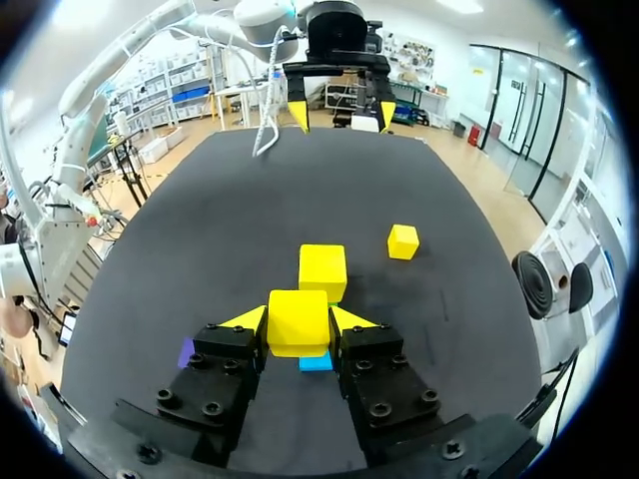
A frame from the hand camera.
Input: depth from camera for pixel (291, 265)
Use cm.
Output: Around 23.8 cm
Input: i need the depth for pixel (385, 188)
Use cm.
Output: Around 35.3 cm
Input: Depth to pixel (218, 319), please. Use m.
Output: Around 0.189 m
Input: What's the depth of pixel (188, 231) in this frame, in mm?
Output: Around 277 mm
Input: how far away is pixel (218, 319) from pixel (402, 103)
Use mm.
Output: Around 4264 mm
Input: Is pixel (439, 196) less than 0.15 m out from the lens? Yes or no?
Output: No
